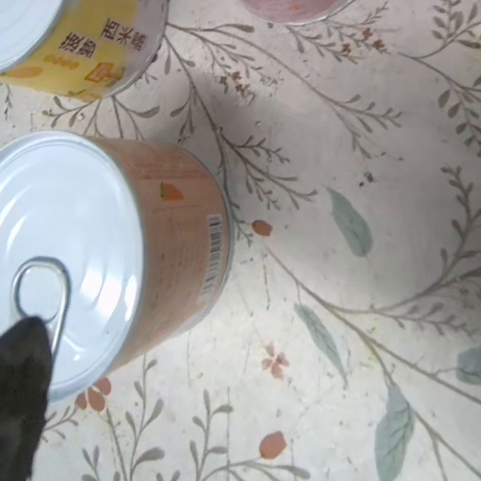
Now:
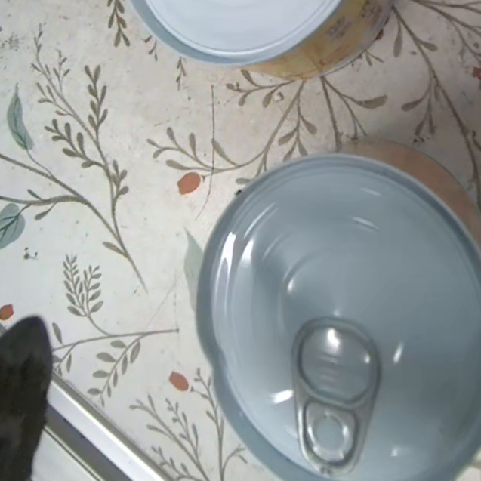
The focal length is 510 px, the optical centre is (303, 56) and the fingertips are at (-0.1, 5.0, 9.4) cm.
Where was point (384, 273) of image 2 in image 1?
[71, 218]
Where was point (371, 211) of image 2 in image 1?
[64, 171]
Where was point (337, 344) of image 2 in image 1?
[42, 278]
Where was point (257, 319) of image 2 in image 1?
out of view
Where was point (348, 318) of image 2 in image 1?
[49, 256]
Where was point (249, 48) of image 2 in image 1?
[0, 62]
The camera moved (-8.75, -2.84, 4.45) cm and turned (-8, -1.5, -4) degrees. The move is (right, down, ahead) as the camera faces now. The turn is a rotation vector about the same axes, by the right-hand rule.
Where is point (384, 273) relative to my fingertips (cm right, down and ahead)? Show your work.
In image 1: (71, 218)
Lens distortion: small
Corrected for the turn = (71, 218) rotated by (8, 1.5, 4) degrees = (86, 126)
Shift in x = 86 - 384 = -298 px
Pixels from centre = 86 - 303 = -217 px
Depth = (focal length * move right - pixels from centre * move ahead) / shift = (510 * (-8.75) - (-217) * 4.45) / (-298) = (-4462.5 - (-965.65)) / (-298) = -3496.85 / (-298) = 11.7 cm
Right of the camera ≈ 1.9 cm
Down from the camera ≈ 4.7 cm
Offset = (right, down, depth) - fingertips = (1.9, 4.7, 11.7) - (-0.1, 5.0, 9.4) = (2.0, -0.3, 2.3) cm
Is that point where the fingertips would close? no
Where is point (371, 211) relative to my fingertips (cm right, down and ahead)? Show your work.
In image 1: (64, 171)
Lens distortion: small
Corrected for the turn = (64, 171) rotated by (8, 1.5, 4) degrees = (80, 81)
Shift in x = 80 - 371 = -291 px
Pixels from centre = 80 - 303 = -223 px
Depth = (focal length * move right - pixels from centre * move ahead) / shift = (510 * (-8.75) - (-223) * 4.45) / (-291) = (-4462.5 - (-992.35)) / (-291) = -3470.15 / (-291) = 11.9 cm
Right of the camera ≈ 1.6 cm
Down from the camera ≈ 3.4 cm
Offset = (right, down, depth) - fingertips = (1.6, 3.4, 11.9) - (-0.1, 5.0, 9.4) = (1.7, -1.6, 2.5) cm
Is that point where the fingertips would close? no
